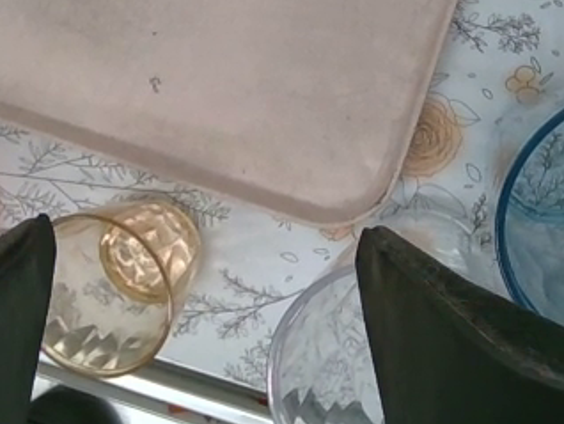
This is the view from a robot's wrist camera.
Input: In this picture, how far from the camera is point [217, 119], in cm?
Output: 34.5 cm
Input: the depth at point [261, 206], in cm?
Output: 34.6 cm
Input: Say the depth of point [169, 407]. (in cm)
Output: 39.3 cm
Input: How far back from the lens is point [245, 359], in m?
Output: 0.376 m
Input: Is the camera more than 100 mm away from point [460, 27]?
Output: yes
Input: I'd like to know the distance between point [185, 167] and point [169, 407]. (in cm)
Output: 13.7 cm
